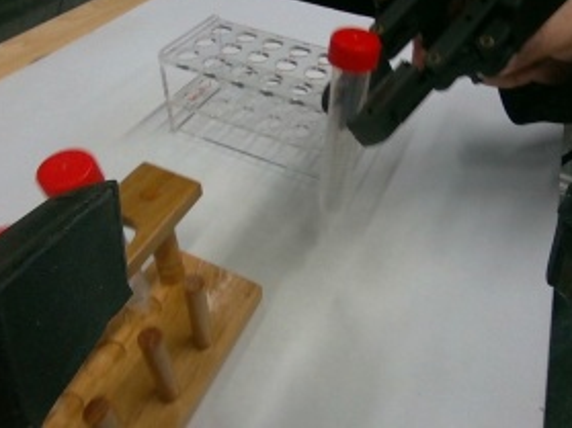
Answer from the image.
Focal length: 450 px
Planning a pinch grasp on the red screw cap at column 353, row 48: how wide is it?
That'd be about 1.9 centimetres.

